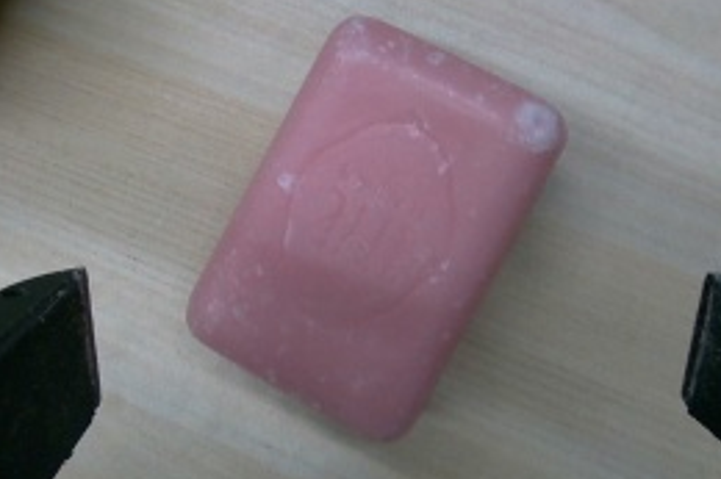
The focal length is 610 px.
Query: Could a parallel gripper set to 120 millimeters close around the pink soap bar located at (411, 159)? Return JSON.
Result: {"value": true}
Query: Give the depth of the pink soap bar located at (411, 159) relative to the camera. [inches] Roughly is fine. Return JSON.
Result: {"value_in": 5}
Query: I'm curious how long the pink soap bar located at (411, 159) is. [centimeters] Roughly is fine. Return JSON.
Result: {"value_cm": 7}
